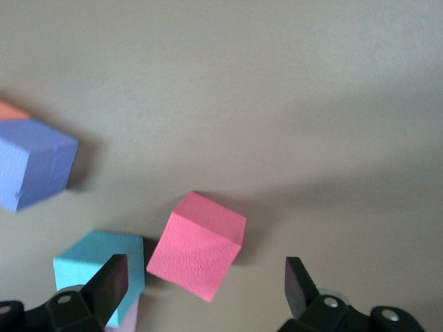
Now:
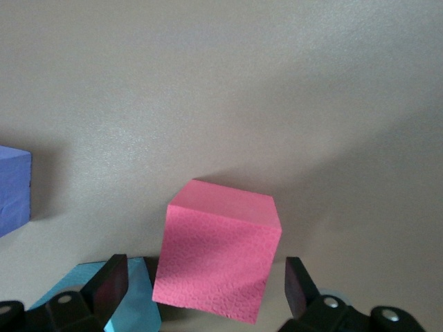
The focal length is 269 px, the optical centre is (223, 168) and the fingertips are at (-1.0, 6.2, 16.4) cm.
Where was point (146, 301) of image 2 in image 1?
[138, 268]
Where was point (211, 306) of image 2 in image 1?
[184, 282]
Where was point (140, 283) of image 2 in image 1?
[137, 256]
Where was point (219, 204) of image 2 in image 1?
[205, 217]
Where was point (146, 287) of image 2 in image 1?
[140, 259]
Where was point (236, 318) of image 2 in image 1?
[198, 294]
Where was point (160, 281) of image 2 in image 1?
[155, 260]
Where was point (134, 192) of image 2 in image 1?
[148, 189]
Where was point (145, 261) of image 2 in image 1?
[143, 240]
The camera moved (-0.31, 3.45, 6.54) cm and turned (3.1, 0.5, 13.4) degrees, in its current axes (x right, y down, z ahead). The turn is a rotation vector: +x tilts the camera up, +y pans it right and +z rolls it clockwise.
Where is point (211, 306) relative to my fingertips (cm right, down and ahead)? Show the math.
In image 1: (184, 282)
Lens distortion: small
Corrected for the turn = (184, 282) rotated by (-3.1, -0.5, -13.4) degrees = (211, 306)
Disparity in x = 211 - 211 = 0 px, too small to triangulate
Depth ≈ 14.6 cm
Right of the camera = (x - centre x) * depth / focal length = (211 - 223) * 14.6 / 269 = -0.7 cm
Down from the camera = (y - centre y) * depth / focal length = (306 - 168) * 14.6 / 269 = 7.5 cm
Offset = (right, down, depth) - fingertips = (-0.7, 7.5, 14.6) - (-1.0, 6.2, 16.4) = (0.3, 1.3, -1.8) cm
Would the fingertips close on that exact spot? maybe
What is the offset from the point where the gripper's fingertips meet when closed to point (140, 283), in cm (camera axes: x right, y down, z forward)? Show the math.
In image 1: (137, 256)
Lens distortion: small
Corrected for the turn = (137, 256) rotated by (-3.1, -0.5, -13.4) degrees = (158, 291)
Disparity in x = 158 - 140 = 18 px
Pixels from centre = 158 - 223 = -65 px
Depth = (focal length * move right - pixels from centre * move ahead) / disparity = (269 * (-0.31) - (-65) * 6.54) / 18 = (-83.39 - (-425.1)) / 18 = 341.71 / 18 = 19.0 cm
Right of the camera = (x - centre x) * depth / focal length = (140 - 223) * 19.0 / 269 = -5.9 cm
Down from the camera = (y - centre y) * depth / focal length = (283 - 168) * 19.0 / 269 = 8.1 cm
Offset = (right, down, depth) - fingertips = (-5.9, 8.1, 19.0) - (-1.0, 6.2, 16.4) = (-4.9, 1.9, 2.6) cm
Would the fingertips close on that exact spot? no
